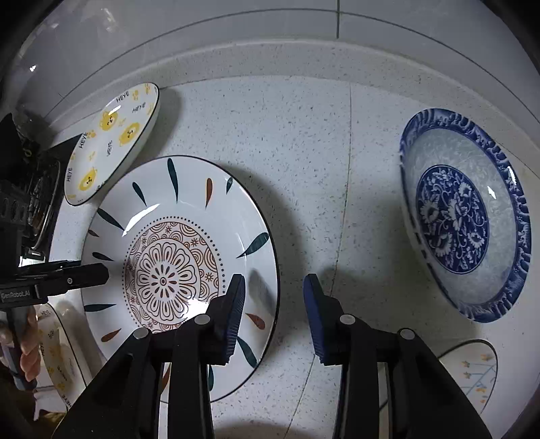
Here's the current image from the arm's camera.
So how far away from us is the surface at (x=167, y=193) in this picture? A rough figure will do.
Estimated at 16 cm.
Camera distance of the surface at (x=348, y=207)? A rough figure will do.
Close to 15 cm.
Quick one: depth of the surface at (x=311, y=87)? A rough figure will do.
Depth: 19 cm.
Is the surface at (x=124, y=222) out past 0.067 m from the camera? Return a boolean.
true
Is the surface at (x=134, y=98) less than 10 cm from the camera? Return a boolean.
false
